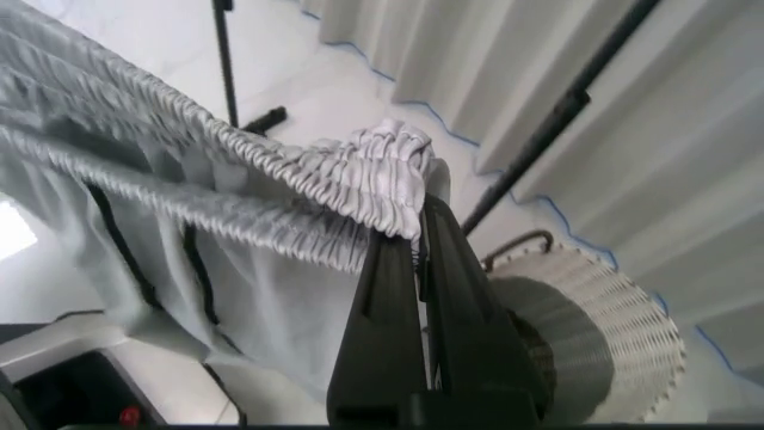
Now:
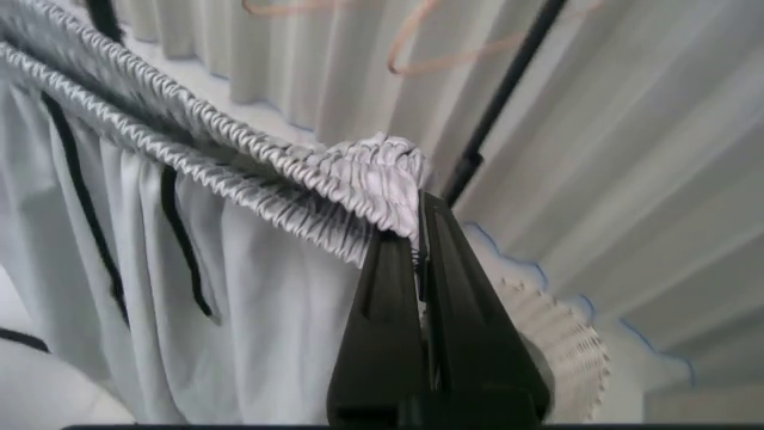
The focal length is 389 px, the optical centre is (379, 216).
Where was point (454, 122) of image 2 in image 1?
[549, 82]
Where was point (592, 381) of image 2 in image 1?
[662, 375]
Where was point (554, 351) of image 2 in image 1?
[619, 338]
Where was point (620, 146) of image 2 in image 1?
[746, 128]
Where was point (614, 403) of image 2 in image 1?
[671, 412]
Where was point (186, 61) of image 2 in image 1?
out of view
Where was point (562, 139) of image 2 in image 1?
[674, 113]
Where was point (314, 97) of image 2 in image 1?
[401, 43]
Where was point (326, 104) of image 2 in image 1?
[413, 51]
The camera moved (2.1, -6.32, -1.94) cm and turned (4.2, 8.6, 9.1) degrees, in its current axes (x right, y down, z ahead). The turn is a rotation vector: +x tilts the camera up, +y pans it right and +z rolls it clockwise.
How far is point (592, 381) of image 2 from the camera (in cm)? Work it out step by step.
Match in image 1: (662, 375)
Lens distortion: small
With the camera's turn undone = (662, 375) rotated by (-4.2, -8.6, -9.1) degrees = (609, 352)
Shift in y = 352 − 381 = -29 px
Pixels from centre = 352 − 216 = 136 px
Depth = (focal length × move down − pixels from centre × move ahead) / shift = (389 × (-6.32) − 136 × (-1.94)) / (-29) = (-2458.48 − (-263.84)) / (-29) = -2194.64 / (-29) = 75.7 cm
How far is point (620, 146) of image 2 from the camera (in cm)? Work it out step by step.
Match in image 1: (746, 128)
Lens distortion: small
With the camera's turn undone = (746, 128) rotated by (-4.2, -8.6, -9.1) degrees = (631, 120)
Shift in y = 120 − 146 = -26 px
Pixels from centre = 120 − 216 = -96 px
Depth = (focal length × move down − pixels from centre × move ahead) / shift = (389 × (-6.32) − (-96) × (-1.94)) / (-26) = (-2458.48 − 186.24) / (-26) = -2644.72 / (-26) = 101.7 cm
